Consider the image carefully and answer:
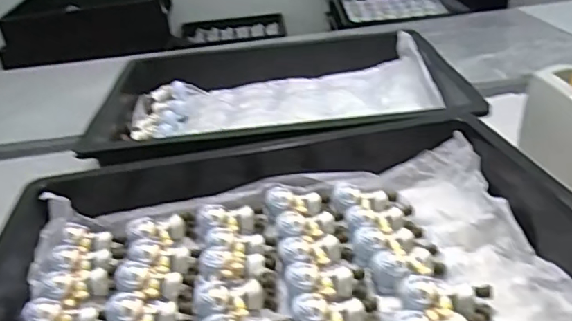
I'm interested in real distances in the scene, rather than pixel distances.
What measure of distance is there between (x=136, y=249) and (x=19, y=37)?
1.803 m

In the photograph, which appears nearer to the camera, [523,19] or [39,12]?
[523,19]

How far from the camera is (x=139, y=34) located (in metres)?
2.217

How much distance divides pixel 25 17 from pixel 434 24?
153.8cm

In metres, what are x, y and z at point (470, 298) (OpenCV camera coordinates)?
(0.132, 0.099, 0.383)

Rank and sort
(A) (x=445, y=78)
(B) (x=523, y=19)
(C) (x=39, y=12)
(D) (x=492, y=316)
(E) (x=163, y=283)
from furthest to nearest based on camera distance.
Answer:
(C) (x=39, y=12) → (B) (x=523, y=19) → (A) (x=445, y=78) → (E) (x=163, y=283) → (D) (x=492, y=316)

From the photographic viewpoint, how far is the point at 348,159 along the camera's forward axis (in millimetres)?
609

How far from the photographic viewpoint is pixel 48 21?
2031mm

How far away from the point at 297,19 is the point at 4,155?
166.8cm

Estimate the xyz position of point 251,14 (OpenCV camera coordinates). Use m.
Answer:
(-0.148, -0.621, 2.271)

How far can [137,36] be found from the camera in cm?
221.3

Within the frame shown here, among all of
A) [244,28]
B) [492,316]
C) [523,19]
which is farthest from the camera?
[244,28]

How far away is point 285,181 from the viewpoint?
536mm

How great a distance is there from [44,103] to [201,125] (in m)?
0.325

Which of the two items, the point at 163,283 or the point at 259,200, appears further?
the point at 259,200

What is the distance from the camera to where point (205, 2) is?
222.5 centimetres

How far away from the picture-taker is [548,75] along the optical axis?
1.986 ft

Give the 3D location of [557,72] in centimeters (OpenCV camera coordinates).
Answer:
(30.7, -9.9, 60.7)

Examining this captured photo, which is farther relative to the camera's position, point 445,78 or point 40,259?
point 445,78

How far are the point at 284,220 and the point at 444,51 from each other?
25.45 inches

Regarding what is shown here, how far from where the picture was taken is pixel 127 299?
0.404 metres

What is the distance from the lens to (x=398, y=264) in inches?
16.35

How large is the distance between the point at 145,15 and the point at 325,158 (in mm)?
1797
